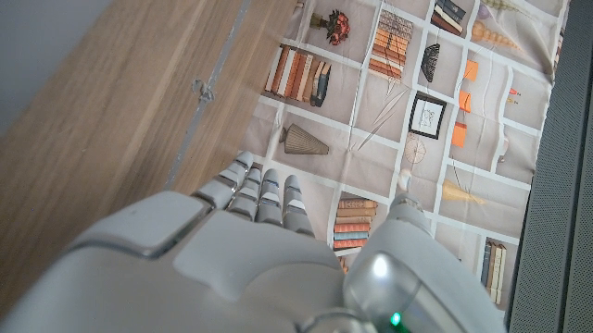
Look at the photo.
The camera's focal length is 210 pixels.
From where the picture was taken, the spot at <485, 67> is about 24.7 in away.
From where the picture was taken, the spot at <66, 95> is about 4.4 in away.
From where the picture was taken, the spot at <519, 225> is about 24.1 in away.
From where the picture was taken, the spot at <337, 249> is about 20.9 in away.
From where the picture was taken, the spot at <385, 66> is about 23.1 in away.
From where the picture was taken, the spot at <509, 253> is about 23.7 in away.
